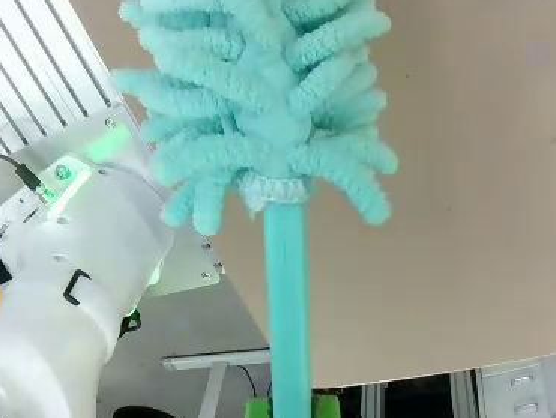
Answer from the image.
Query: Report the point-to-point distance between the duster at x=259, y=65 and the surface at x=140, y=385. In centimeters, please.
Result: 216.9 cm
Query: Report the point-to-point distance between the surface at x=334, y=304 and the surface at x=423, y=209. In centimeters, please.
Result: 11.7 cm
Query: Report the point-to-point distance between the surface at x=463, y=355 and the surface at x=492, y=334. In centimeters, please.
Result: 3.6 cm
Query: Report the point-to-point distance between the surface at x=254, y=65 and the surface at x=56, y=116. In centimeters, please.
Result: 47.0 cm
